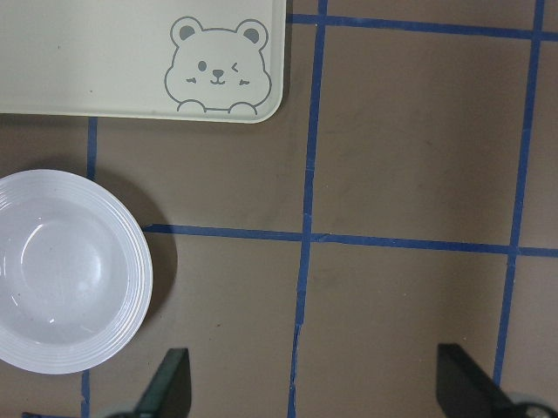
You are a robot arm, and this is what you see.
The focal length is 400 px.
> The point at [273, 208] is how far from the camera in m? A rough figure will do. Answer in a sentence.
It's 0.45m away.
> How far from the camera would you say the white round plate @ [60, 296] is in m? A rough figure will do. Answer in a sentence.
It's 0.46m away.
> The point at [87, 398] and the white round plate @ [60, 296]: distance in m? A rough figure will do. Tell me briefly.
About 0.13m.
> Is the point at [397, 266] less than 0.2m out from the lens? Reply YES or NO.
NO.
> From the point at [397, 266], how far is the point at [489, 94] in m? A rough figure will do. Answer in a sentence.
I get 0.22m.
